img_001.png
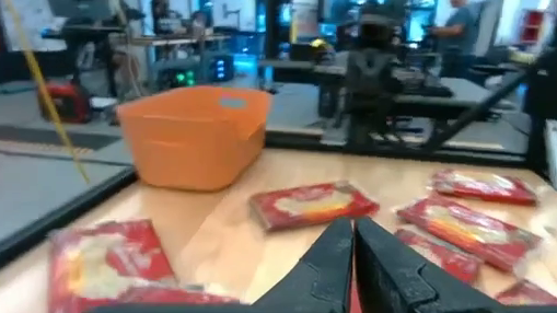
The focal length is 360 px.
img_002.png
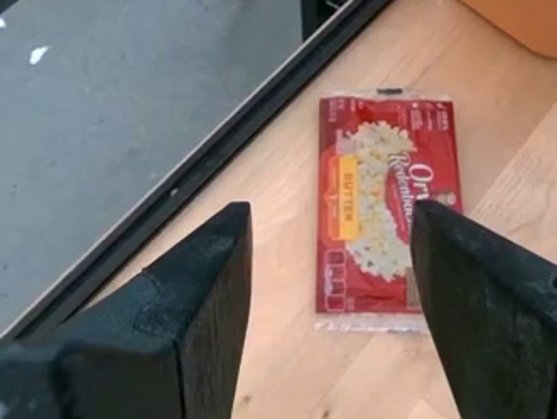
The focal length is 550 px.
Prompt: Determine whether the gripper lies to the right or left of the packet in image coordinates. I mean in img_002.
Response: left

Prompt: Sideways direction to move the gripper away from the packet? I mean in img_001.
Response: left

